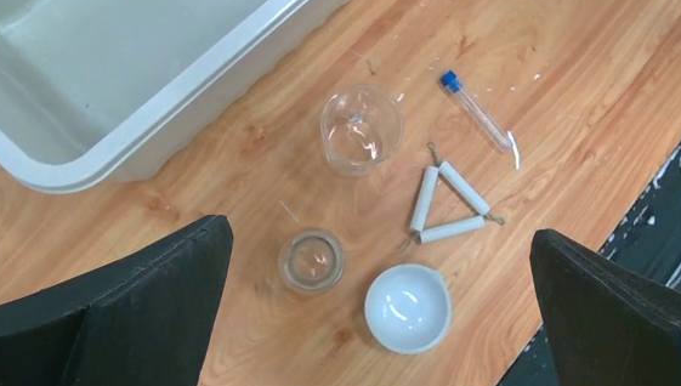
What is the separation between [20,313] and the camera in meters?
0.083

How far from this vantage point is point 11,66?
399 millimetres

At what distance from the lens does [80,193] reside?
1.333 ft

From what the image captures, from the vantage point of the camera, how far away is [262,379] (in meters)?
0.398

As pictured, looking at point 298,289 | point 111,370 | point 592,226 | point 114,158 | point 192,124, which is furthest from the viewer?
point 592,226

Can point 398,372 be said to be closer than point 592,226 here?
Yes

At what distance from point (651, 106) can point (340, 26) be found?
11.44 inches

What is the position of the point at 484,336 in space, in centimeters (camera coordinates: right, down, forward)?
(11.5, 11.4, 41.4)

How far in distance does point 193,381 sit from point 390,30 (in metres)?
0.372

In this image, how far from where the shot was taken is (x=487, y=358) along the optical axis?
411 mm

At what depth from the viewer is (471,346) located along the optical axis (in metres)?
0.412

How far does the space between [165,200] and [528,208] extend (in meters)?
0.291

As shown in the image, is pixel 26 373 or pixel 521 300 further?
pixel 521 300

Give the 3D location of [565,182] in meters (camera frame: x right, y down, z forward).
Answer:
(0.193, -0.009, 0.436)

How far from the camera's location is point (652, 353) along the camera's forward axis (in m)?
0.079

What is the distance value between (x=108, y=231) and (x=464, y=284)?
275mm

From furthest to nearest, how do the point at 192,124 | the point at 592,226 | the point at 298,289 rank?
the point at 592,226 > the point at 298,289 > the point at 192,124

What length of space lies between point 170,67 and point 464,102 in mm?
242

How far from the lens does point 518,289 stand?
42.1 centimetres

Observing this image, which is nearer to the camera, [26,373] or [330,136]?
[26,373]

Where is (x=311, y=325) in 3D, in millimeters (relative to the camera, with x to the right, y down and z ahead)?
(-21, 100, 405)

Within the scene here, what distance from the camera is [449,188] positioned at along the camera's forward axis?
42.7 cm

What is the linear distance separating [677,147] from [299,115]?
0.342m
